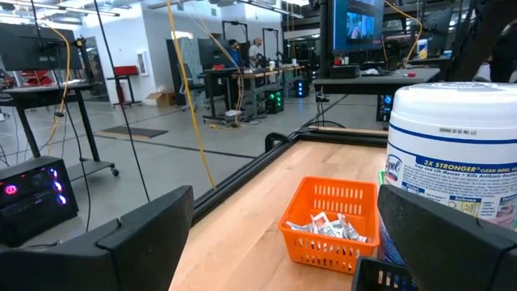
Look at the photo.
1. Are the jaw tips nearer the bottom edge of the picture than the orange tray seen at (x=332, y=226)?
No.
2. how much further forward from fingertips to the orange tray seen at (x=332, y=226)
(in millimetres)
About 203 mm, forward only.
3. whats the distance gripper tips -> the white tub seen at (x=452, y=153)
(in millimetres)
Around 140 mm, I'd say.
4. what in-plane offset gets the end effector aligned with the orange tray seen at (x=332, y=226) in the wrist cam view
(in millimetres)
Move 87 mm right and 167 mm down to align with the orange tray seen at (x=332, y=226).
